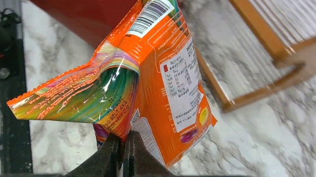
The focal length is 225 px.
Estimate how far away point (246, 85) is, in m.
0.44
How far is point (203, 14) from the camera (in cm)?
51.6
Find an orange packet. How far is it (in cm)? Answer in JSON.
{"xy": [162, 84], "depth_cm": 14.0}
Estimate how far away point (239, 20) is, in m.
0.50
